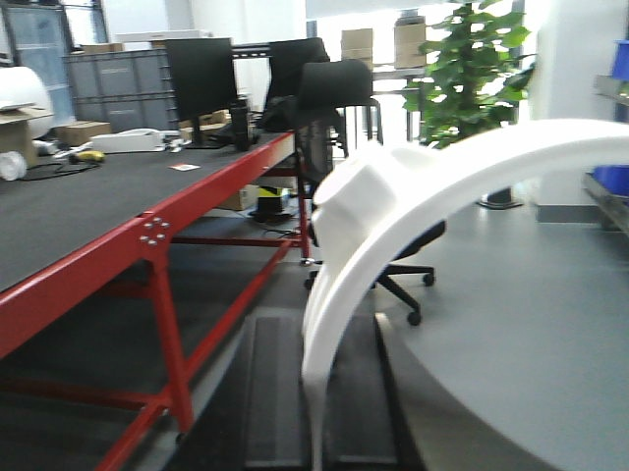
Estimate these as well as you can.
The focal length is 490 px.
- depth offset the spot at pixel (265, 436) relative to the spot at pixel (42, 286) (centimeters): -92.7
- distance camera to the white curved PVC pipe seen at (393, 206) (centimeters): 8.6
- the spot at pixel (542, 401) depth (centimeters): 156.5
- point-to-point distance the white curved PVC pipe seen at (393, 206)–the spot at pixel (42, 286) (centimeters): 108.6
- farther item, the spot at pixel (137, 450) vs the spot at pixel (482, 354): spot at pixel (482, 354)
